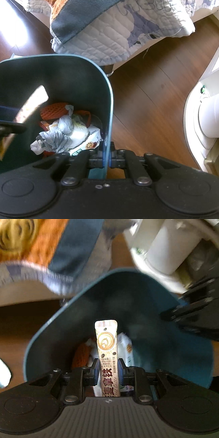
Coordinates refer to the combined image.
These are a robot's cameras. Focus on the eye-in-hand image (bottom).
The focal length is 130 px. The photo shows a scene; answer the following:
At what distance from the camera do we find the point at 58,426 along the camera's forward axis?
0.037 m

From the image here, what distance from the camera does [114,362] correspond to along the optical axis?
0.128 m

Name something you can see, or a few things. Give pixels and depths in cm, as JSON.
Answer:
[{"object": "clamped coffee sachet", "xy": [107, 352], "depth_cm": 12.9}]

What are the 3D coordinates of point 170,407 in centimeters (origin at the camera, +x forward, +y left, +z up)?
(4.6, -2.9, -3.8)

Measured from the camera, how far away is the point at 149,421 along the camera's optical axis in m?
0.041

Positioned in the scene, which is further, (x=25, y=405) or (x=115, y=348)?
(x=115, y=348)

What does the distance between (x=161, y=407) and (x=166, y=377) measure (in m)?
0.038

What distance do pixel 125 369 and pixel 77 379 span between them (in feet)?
0.150

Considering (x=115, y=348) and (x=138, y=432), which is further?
(x=115, y=348)

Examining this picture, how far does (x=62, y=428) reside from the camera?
1.42 inches

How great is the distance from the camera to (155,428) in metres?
0.037

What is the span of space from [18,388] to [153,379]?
97mm

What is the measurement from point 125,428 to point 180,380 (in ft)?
0.180

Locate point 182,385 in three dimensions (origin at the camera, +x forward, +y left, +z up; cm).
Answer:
(6.3, -4.6, -3.5)

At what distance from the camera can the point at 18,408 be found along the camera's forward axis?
0.129 feet

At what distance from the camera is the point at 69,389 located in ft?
0.216

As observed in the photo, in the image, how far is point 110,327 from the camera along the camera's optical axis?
0.427ft

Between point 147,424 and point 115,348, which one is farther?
point 115,348
